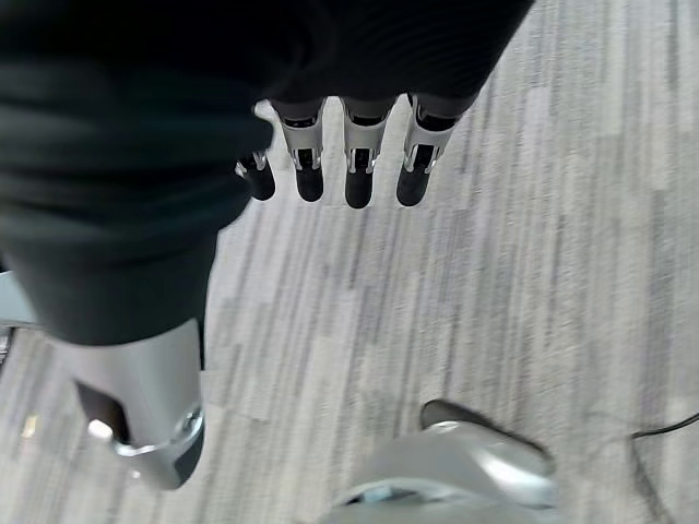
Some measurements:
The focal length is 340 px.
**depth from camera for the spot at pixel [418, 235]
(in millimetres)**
Roughly 672 millimetres.

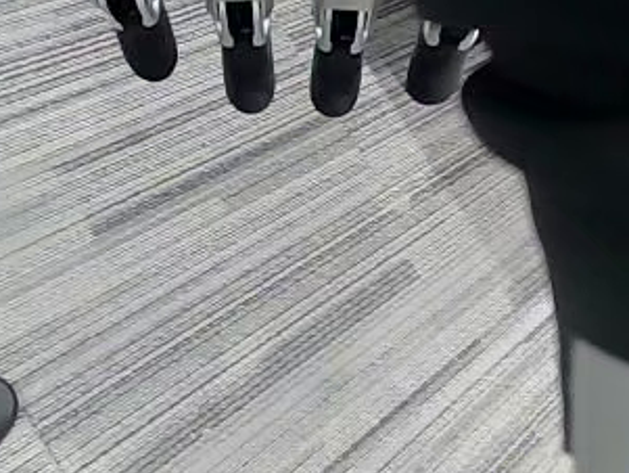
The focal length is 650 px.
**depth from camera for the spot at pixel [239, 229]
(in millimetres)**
Roughly 652 millimetres.

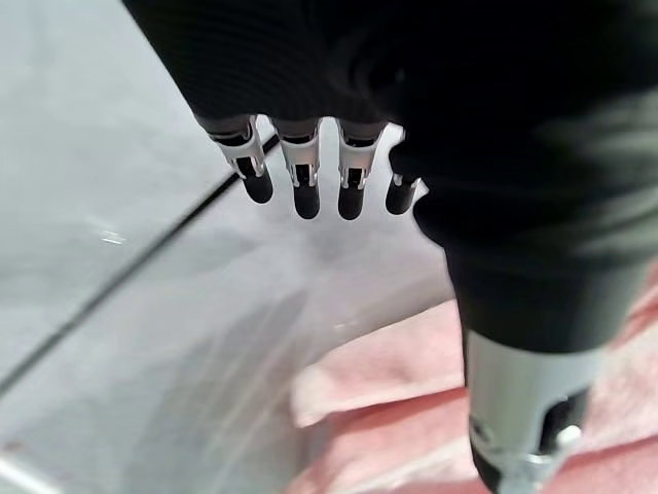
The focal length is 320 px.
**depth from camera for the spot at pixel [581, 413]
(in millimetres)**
Roughly 70 millimetres.

